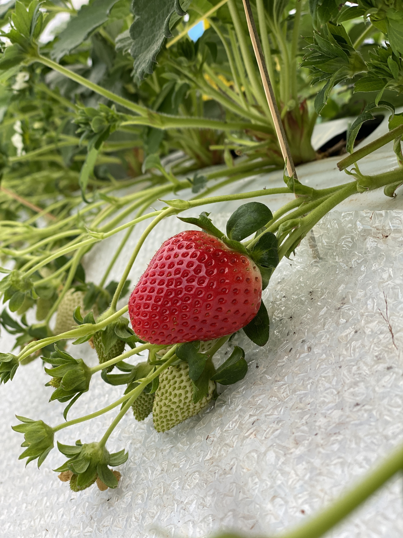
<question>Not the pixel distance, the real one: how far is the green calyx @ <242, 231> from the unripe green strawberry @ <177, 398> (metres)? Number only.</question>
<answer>0.058</answer>
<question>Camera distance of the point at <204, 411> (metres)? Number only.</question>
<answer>0.252</answer>
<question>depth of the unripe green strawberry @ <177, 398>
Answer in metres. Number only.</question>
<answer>0.240</answer>
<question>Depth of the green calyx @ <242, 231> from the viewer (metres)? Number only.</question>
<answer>0.241</answer>
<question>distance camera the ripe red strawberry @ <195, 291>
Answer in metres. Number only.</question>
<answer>0.226</answer>
